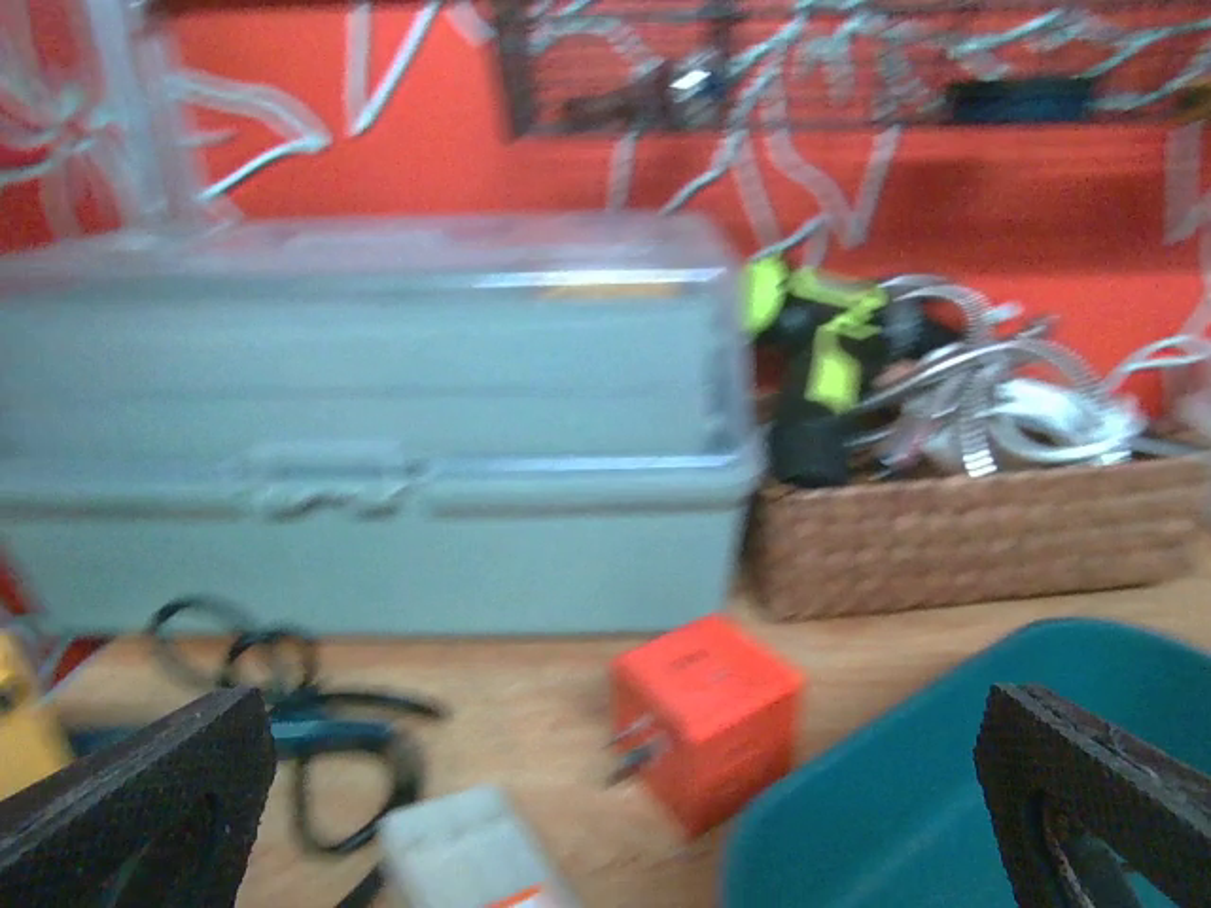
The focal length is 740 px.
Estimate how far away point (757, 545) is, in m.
0.426
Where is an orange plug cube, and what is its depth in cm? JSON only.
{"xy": [704, 698], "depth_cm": 29.3}
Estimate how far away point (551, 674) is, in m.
0.395
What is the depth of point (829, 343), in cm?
47.4
